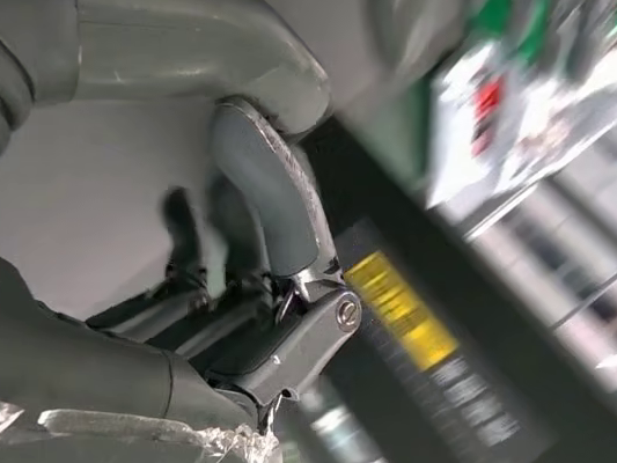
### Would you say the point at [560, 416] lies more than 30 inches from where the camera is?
no

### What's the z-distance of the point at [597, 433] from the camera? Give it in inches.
It's 12.3 inches away.

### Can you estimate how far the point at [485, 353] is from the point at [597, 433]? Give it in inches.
approx 3.3 inches

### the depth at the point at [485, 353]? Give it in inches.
Maybe 13.7 inches.

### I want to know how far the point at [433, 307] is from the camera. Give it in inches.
About 14.5 inches.

